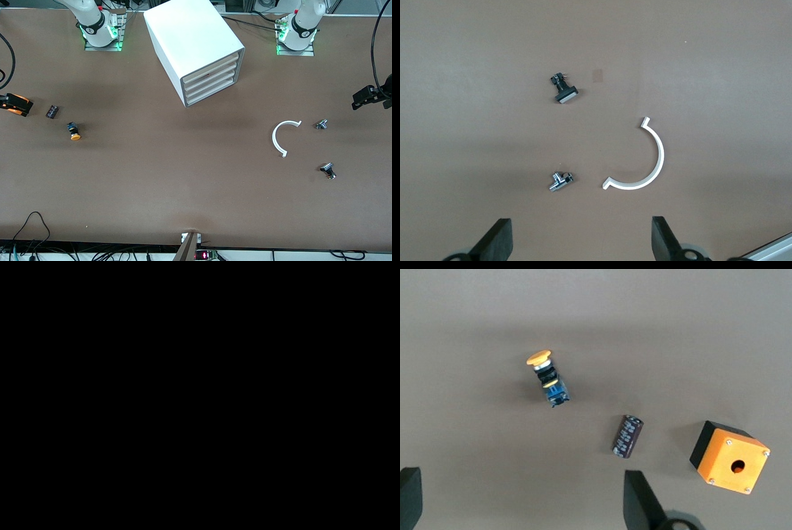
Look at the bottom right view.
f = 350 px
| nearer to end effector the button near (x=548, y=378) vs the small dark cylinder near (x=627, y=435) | the button |
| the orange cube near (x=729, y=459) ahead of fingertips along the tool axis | 31 centimeters |
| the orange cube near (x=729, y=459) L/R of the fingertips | right |
